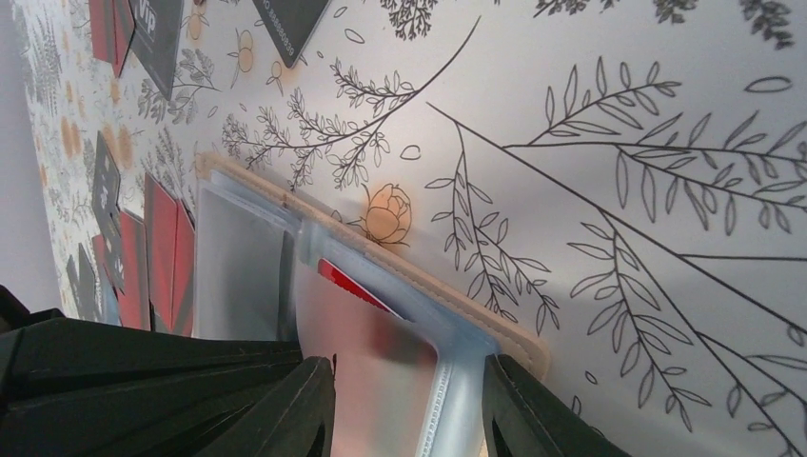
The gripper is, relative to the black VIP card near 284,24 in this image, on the right.
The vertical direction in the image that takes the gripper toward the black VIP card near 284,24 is up.
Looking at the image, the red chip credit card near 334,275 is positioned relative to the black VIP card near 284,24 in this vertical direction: down.
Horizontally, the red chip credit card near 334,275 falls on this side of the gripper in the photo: left
